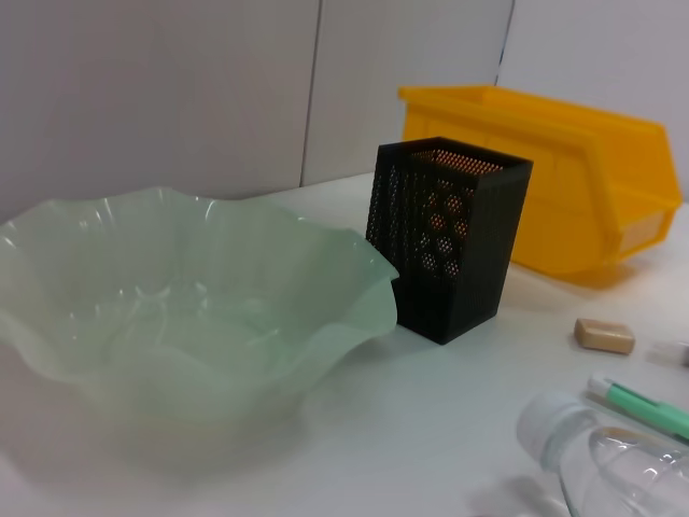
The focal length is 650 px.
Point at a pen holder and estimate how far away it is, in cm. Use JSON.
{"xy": [446, 196], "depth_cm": 37.9}
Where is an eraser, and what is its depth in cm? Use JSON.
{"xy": [606, 336], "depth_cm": 42.4}
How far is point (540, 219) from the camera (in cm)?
51.8
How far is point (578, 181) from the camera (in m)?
0.485
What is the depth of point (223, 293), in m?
0.422
